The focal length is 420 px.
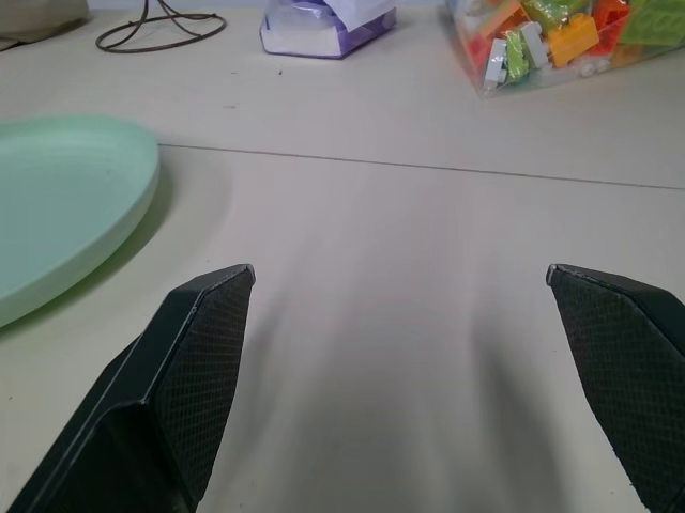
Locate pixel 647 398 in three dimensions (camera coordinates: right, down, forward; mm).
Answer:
(52, 24, 70)

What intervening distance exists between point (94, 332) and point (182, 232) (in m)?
0.065

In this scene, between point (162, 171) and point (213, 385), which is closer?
point (213, 385)

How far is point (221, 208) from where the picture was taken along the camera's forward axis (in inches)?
8.93

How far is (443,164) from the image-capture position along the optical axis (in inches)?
9.68

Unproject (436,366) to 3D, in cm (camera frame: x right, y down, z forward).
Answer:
(3.5, 3.9, 14.8)

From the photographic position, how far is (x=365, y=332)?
0.525 ft

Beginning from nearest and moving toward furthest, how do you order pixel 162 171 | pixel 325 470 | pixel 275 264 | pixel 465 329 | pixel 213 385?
pixel 213 385 → pixel 325 470 → pixel 465 329 → pixel 275 264 → pixel 162 171

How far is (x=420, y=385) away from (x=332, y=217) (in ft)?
0.329

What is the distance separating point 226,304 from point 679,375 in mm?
77

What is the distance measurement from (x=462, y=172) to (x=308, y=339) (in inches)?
5.44

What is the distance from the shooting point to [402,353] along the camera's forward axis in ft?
0.500

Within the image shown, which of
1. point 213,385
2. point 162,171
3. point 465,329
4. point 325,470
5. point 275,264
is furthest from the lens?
point 162,171

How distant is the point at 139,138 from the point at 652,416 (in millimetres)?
274

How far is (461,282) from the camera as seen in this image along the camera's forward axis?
0.175m

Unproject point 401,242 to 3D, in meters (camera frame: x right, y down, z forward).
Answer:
(0.030, -0.006, 0.196)

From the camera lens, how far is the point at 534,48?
298 millimetres

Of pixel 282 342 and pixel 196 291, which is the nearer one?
pixel 196 291

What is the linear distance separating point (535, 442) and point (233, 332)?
9.8 centimetres

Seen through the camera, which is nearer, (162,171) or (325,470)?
(325,470)

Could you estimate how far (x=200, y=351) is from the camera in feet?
0.233

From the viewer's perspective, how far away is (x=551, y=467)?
0.392ft

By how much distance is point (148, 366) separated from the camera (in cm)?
6.2
